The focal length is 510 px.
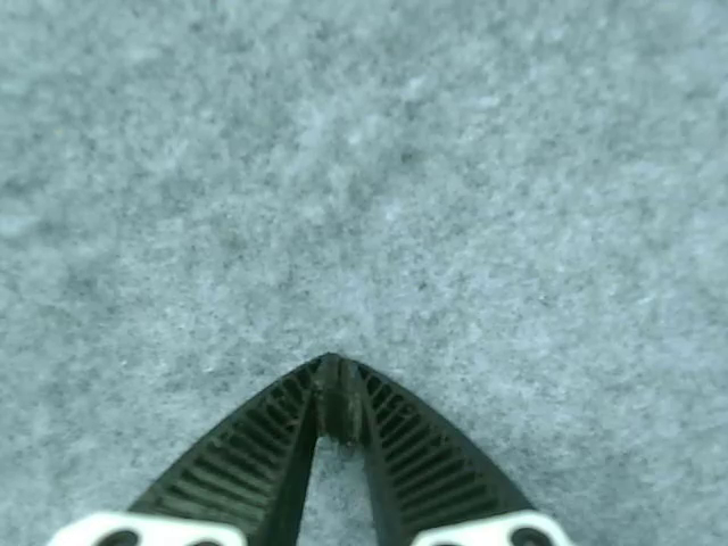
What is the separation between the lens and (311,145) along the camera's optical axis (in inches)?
4.01

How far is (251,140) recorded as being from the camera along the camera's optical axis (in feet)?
0.336

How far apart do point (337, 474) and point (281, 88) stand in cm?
8.5

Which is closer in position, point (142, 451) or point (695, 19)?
point (695, 19)

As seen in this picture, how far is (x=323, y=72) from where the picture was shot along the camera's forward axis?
0.322 feet

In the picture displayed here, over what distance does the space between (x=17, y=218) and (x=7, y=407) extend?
0.046m

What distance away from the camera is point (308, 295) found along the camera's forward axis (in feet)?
0.361

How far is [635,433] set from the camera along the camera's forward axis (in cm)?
11.2

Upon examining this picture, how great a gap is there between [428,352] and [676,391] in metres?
0.053

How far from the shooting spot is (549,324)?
0.355 feet

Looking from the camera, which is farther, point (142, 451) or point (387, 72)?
point (142, 451)

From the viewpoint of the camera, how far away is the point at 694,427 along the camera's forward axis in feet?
0.363

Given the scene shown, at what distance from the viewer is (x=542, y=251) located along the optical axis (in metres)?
0.105

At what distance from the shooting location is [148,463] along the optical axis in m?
0.123

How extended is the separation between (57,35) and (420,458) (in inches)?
4.17

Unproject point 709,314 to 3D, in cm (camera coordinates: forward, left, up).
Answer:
(10.5, -6.8, -0.8)

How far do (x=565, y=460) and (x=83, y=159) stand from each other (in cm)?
12.1

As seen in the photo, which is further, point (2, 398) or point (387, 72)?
point (2, 398)

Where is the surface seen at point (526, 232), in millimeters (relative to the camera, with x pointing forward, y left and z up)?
(104, -30, 8)

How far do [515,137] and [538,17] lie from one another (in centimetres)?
2.1

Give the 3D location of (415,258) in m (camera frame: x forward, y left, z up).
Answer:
(0.107, -0.008, 0.003)
